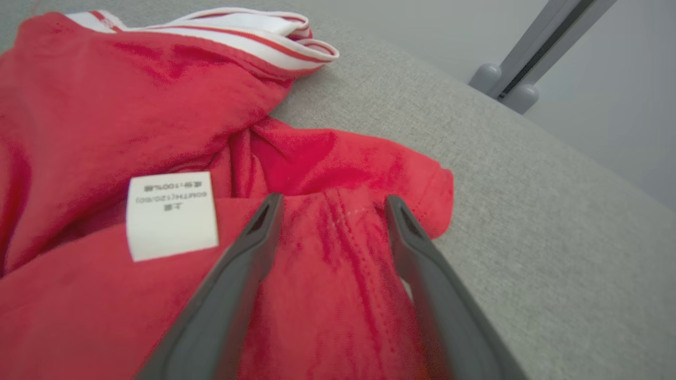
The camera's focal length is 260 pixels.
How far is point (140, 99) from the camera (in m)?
0.093
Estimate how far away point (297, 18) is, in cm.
14.7
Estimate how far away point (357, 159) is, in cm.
12.7
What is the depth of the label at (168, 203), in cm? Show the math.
Real span ≈ 2.8 cm
Edges: (164, 174), (175, 254)
Span in pixels = √((175 - 164)² + (254 - 174)²) = 81 px
Depth = focal length × real span / span in pixels = 260 × 2.8 / 81 = 9.0 cm
